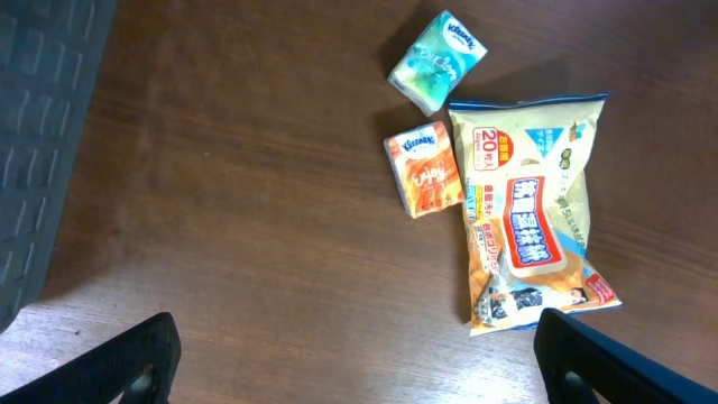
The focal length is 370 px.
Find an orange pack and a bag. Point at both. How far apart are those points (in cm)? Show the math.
Orange pack: pixel (420, 152), depth ≈ 31.1 cm
Bag: pixel (524, 141), depth ≈ 31.9 cm
Offset across the image ≈ 9.4 cm
Depth offset = 31.9 − 31.1 = 0.8 cm
Total distance = √(offset across the image² + depth offset²) = √(9.4² + 0.8²) = 9.4 cm
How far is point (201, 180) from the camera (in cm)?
32.4
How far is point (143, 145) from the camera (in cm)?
31.6
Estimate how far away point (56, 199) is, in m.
0.300
